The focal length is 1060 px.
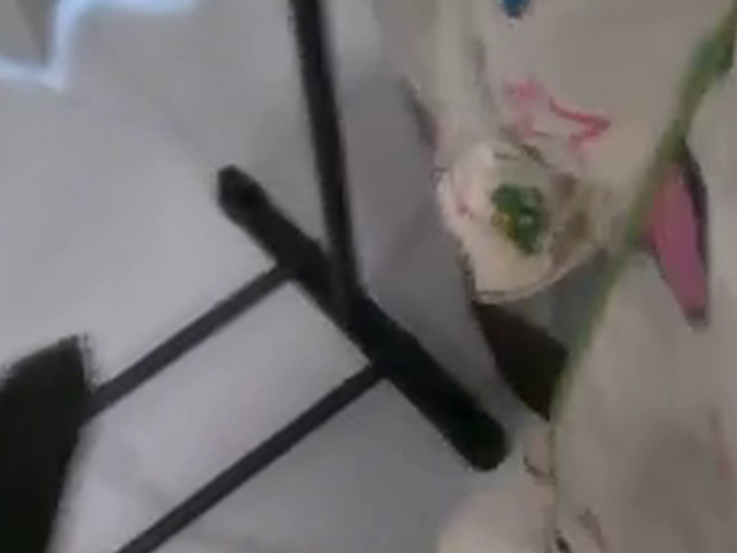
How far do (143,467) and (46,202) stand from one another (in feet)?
1.10

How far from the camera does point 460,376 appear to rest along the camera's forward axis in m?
0.96

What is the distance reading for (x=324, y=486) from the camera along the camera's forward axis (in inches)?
36.32

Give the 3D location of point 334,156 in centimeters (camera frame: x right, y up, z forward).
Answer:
(-2.5, 8.8, 80.4)

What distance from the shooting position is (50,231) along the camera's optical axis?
3.604ft

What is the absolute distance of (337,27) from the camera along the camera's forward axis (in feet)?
4.04

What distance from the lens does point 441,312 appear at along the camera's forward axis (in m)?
1.01

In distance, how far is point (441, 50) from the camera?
603 millimetres

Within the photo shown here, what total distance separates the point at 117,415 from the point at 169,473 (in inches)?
3.05

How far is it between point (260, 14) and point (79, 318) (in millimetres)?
436

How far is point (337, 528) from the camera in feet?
2.96

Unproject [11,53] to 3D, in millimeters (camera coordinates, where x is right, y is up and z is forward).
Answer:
(-400, 248, 1205)

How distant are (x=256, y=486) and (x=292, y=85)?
0.48 metres

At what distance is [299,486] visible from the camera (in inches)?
36.35

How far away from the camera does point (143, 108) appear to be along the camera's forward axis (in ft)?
3.88

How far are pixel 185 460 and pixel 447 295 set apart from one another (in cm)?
29.5

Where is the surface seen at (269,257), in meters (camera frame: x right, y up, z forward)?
(-0.098, 0.017, 1.060)
